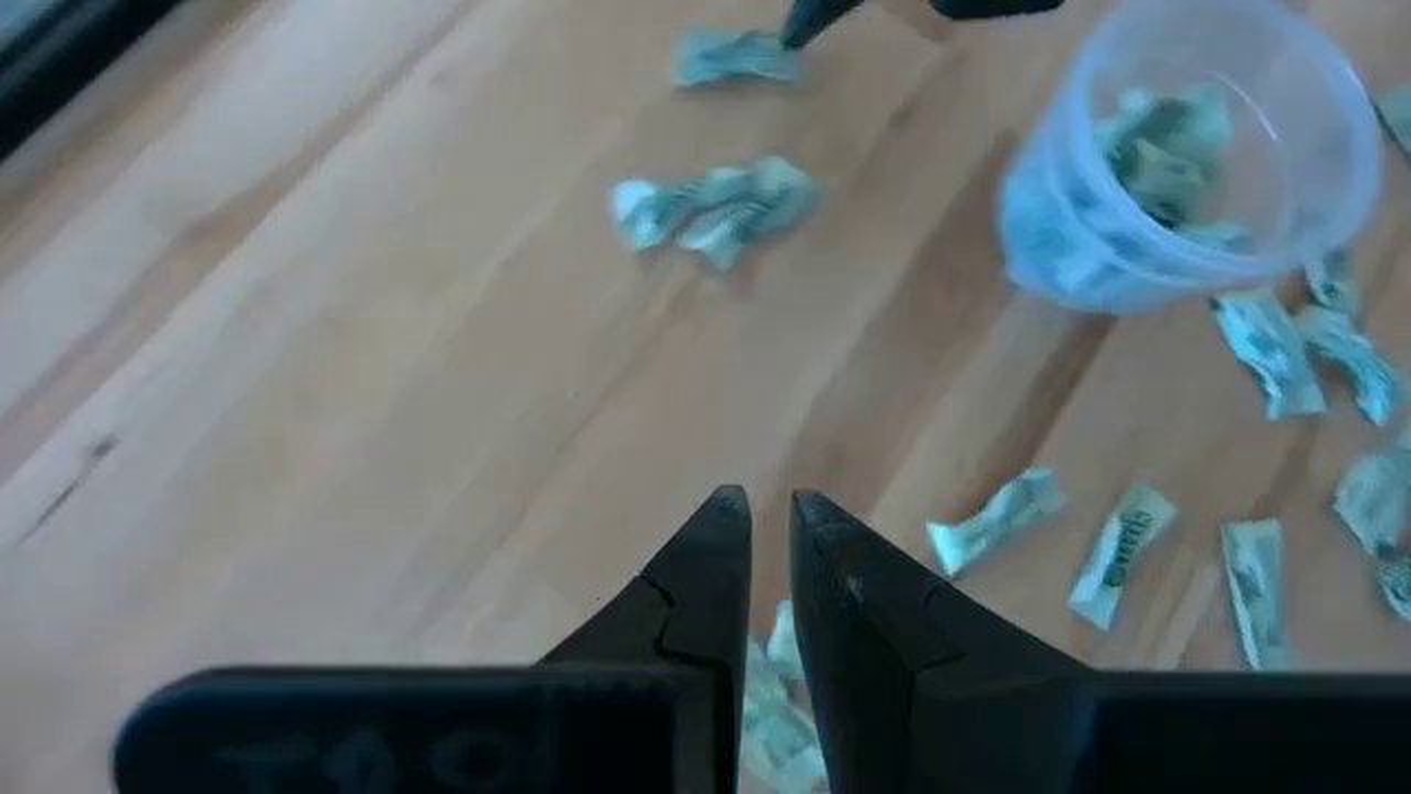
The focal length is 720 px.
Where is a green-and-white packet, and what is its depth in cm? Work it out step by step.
Position in the image: (1262, 334)
Opposite edges: (1243, 295), (1302, 413)
Span in pixels = √((1302 - 1243)² + (413 - 295)²) = 132 px
Physical span ≈ 5.6 cm
Distance from the camera = focal length × physical span / span in pixels = 720 × 5.6 / 132 = 30.5 cm
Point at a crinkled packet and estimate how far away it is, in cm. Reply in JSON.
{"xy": [1143, 514], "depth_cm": 28.6}
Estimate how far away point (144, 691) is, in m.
0.247
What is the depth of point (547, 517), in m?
0.272
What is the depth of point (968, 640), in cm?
6.3
